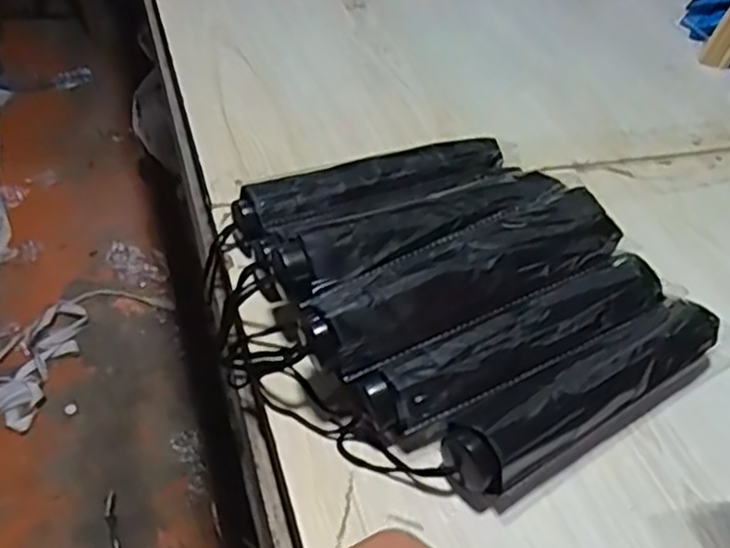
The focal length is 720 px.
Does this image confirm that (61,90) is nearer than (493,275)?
No

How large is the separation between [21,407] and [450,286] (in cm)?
109.3

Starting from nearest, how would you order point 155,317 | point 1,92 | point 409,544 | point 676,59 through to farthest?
point 409,544
point 676,59
point 155,317
point 1,92

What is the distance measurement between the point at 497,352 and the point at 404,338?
6.4 centimetres

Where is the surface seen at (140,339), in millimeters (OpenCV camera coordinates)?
(-449, 130, 1430)

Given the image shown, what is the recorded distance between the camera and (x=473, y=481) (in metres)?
0.44

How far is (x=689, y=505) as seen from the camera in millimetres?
463

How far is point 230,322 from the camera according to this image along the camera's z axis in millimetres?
534

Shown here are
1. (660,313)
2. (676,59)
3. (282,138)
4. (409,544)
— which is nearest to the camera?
(409,544)

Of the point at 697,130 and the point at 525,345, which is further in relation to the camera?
the point at 697,130

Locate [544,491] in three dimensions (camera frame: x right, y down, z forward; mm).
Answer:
(115, 140, 460)

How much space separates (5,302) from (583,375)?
1.29 metres

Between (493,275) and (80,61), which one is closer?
(493,275)

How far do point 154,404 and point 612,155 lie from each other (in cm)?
97.2

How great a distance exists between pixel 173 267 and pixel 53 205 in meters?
0.36

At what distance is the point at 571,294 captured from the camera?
0.50 m

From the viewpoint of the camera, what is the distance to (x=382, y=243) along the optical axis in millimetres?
500

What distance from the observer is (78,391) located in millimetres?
1347

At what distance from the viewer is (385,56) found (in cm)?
84.2

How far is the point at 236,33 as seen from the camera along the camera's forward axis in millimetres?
814

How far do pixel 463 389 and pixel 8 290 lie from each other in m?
1.27

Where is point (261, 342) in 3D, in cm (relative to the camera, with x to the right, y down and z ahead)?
(-7.3, 4.8, 50.7)

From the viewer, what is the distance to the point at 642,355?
50.0 centimetres
